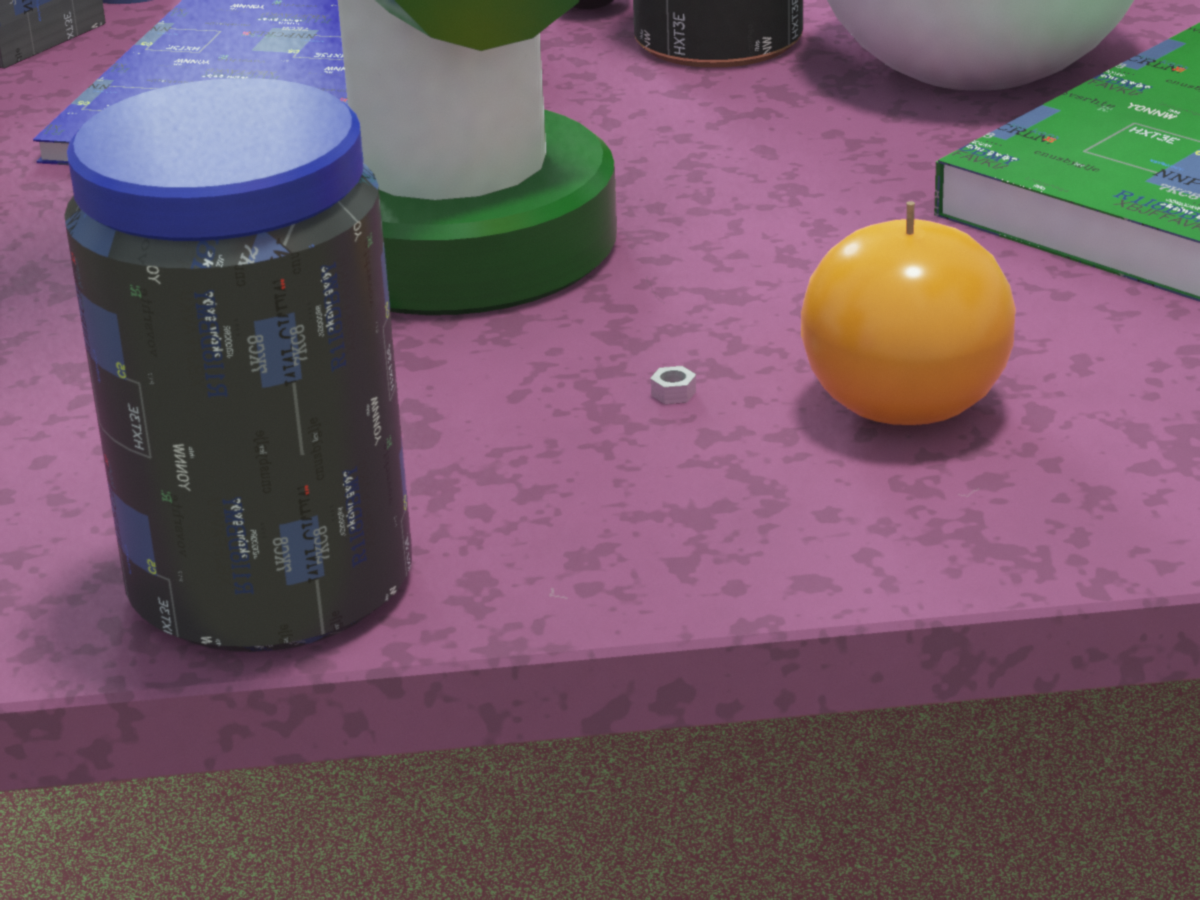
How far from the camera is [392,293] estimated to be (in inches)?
33.99

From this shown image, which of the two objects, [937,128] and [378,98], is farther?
[937,128]

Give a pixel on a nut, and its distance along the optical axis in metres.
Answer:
(673, 385), 0.804 metres

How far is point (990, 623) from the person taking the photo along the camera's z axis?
69.6 cm

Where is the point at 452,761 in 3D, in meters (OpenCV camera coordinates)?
(-0.115, 0.243, 1.934)

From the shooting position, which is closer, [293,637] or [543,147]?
[293,637]

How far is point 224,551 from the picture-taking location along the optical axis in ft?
2.200

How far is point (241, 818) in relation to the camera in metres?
1.883

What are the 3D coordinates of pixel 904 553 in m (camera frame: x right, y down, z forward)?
(0.089, 0.030, 0.724)

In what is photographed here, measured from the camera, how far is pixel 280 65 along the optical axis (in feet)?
3.458

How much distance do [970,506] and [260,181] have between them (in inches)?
9.68

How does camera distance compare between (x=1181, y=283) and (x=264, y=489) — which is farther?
(x=1181, y=283)

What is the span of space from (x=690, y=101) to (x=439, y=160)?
7.73 inches

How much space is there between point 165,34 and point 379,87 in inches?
10.61

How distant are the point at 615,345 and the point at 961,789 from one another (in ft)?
3.634

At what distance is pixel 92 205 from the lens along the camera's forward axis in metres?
0.637

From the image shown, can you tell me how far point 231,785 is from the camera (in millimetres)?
1919

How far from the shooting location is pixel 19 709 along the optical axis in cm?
67.7
